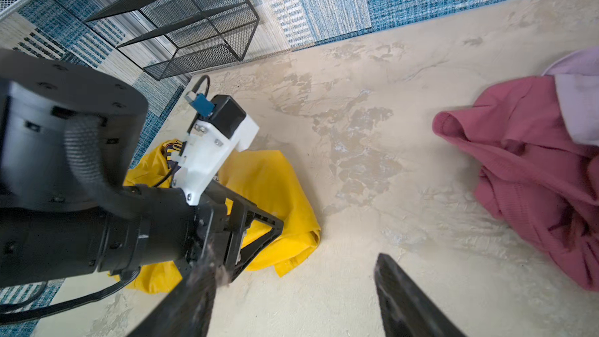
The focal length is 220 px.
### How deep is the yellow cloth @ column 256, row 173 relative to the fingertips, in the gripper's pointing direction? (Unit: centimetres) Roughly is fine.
21 centimetres

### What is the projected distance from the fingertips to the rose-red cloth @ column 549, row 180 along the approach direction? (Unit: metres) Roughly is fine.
0.08 metres

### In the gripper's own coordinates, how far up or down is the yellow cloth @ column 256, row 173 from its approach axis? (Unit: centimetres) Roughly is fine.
down 10 centimetres

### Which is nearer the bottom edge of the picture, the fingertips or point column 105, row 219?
the fingertips

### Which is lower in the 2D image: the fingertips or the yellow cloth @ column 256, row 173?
the fingertips

